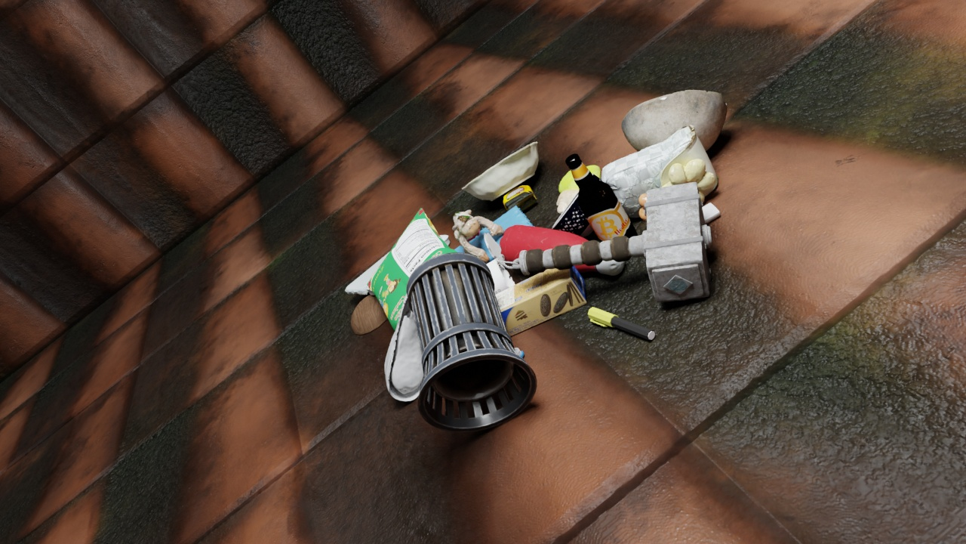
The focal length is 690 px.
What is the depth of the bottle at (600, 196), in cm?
111.6
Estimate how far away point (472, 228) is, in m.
1.261
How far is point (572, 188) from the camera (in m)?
1.306
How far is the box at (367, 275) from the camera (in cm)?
152.4
